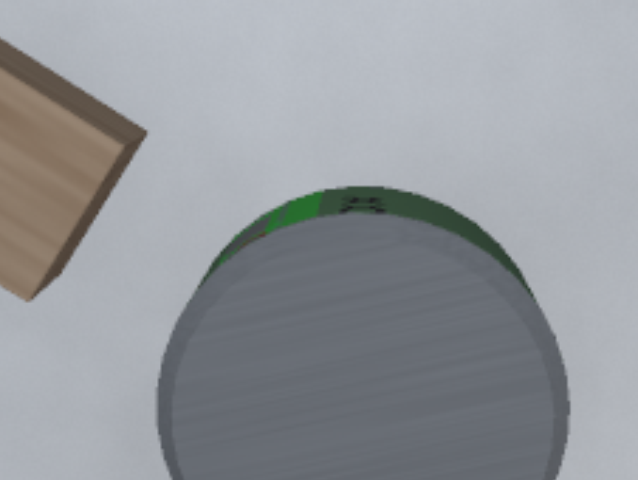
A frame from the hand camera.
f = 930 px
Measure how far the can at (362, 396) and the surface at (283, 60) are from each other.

7.6 centimeters.

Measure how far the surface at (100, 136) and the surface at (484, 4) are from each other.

8.8 centimeters.

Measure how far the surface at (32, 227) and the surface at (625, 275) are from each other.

13.3 centimeters.

